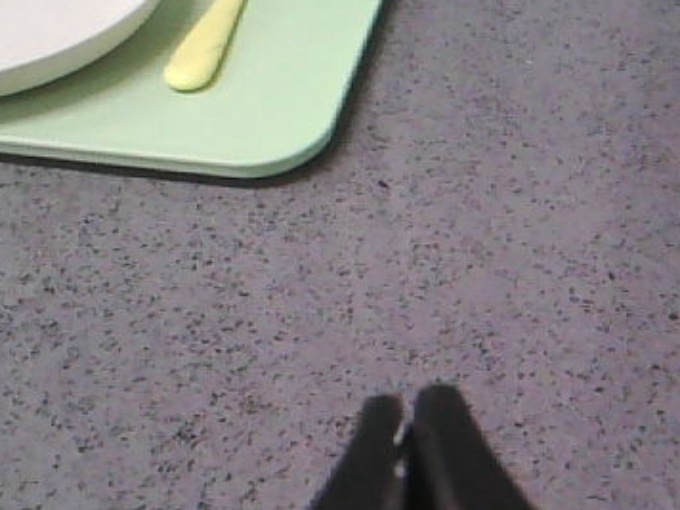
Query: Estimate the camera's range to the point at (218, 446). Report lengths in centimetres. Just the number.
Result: 29.8
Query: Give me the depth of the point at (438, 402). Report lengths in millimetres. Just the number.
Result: 110
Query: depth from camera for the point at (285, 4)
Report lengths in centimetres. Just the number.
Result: 48.5
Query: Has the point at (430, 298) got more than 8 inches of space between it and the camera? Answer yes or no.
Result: yes
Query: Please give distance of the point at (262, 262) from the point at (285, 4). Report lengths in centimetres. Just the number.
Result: 18.6
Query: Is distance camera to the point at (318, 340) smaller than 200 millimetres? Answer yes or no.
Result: no
